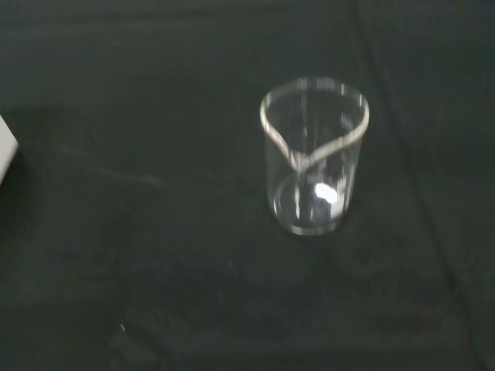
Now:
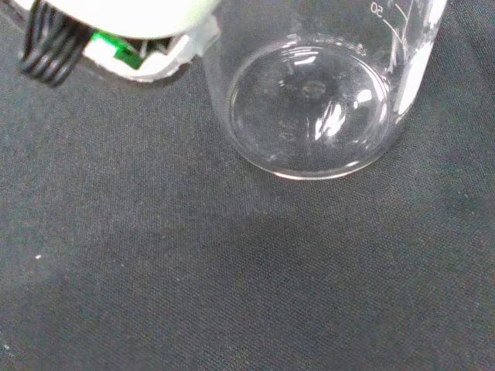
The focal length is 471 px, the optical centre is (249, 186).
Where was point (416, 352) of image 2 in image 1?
[390, 311]
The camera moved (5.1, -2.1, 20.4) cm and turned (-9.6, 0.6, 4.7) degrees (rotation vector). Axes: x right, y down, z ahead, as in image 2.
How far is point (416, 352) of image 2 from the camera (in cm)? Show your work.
Match in image 1: (390, 311)
Lens distortion: small
Without the rotation = (390, 311) rotated by (9.6, -0.6, -4.7) degrees = (387, 218)
Shift in y = 218 - 352 = -134 px
Pixels from centre = 218 - 186 = 32 px
Depth = (focal length * move down - pixels from centre * move ahead) / shift = (471 * (-2.1) - 32 * 20.4) / (-134) = (-989.1 - 652.8) / (-134) = -1641.9 / (-134) = 12.3 cm
